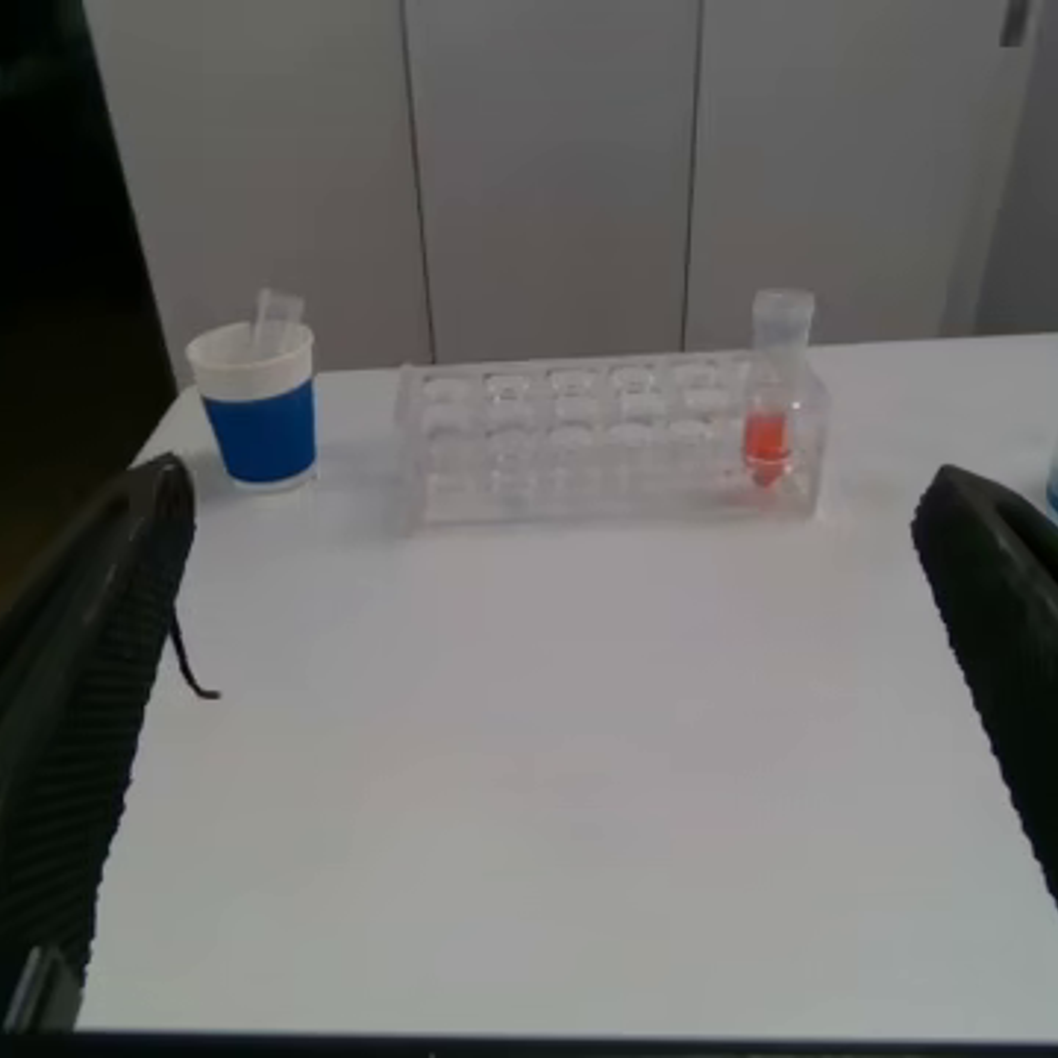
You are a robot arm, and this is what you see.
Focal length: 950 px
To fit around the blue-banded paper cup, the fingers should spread 6.3 cm.
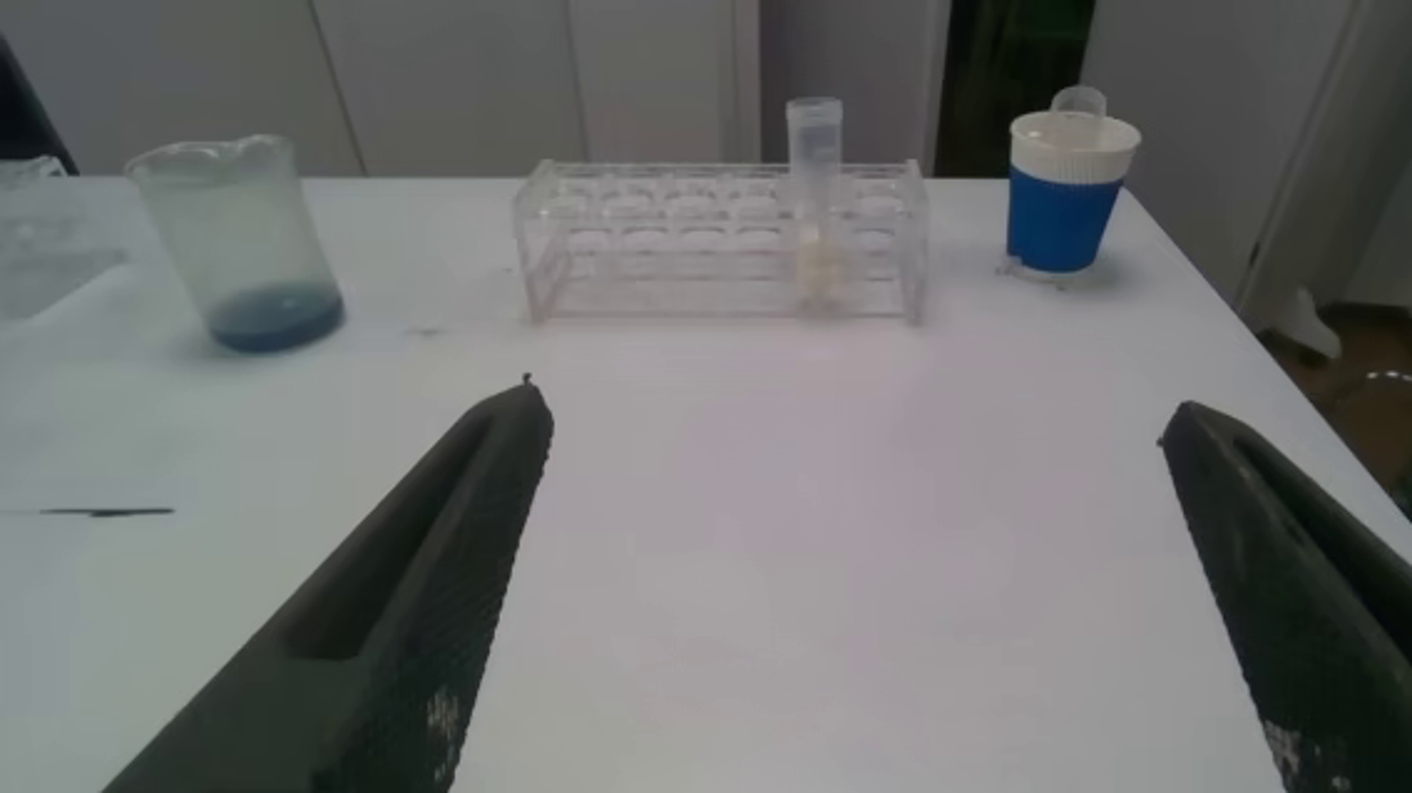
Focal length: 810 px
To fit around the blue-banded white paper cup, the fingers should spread 6.8 cm.
